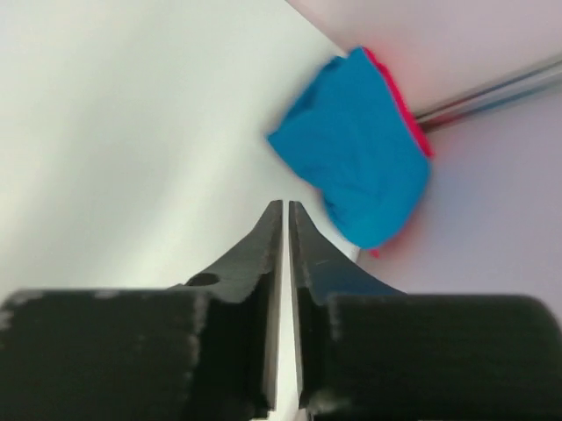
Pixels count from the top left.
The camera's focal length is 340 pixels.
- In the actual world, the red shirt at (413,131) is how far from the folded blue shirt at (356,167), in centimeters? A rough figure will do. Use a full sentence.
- Measured point to point, the red shirt at (413,131) and the folded blue shirt at (356,167) are 12 cm apart.
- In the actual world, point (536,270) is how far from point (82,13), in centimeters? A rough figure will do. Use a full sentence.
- Measured point to point, point (536,270) and point (82,13) are 54 cm apart.
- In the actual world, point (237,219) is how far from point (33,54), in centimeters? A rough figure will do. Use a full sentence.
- Measured point to point, point (237,219) and point (33,54) are 27 cm apart.
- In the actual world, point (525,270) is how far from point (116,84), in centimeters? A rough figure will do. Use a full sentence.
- Measured point to point, point (525,270) and point (116,84) are 47 cm apart.
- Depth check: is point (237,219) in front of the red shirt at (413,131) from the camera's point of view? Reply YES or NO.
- YES
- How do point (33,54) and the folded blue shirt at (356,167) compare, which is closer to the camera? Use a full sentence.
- Comparing point (33,54) and the folded blue shirt at (356,167), the smaller distance from the camera belongs to point (33,54).
